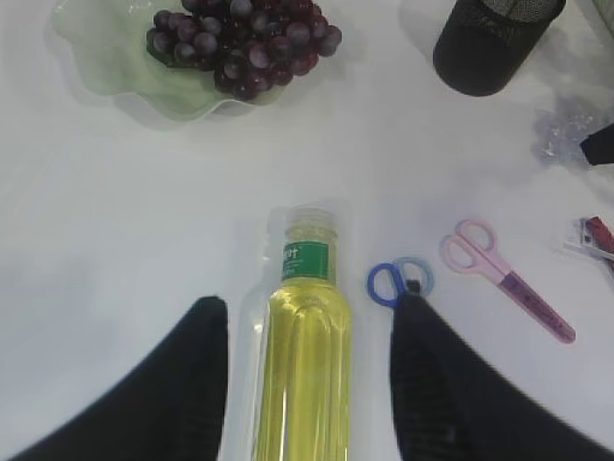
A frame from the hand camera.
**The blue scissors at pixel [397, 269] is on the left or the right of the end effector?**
I'd say right.

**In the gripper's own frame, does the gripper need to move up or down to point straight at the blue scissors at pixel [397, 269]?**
Go down.

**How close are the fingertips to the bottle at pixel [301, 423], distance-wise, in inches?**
My estimate: 11.9 in.

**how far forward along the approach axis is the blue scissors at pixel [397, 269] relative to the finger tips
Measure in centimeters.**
Estimated 32.1 cm.

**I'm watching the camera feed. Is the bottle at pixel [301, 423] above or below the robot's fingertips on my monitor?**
In the image, the bottle at pixel [301, 423] is below the robot's fingertips.

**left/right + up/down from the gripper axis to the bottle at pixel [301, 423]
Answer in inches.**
Go 0.1 in to the left and 8.6 in down.

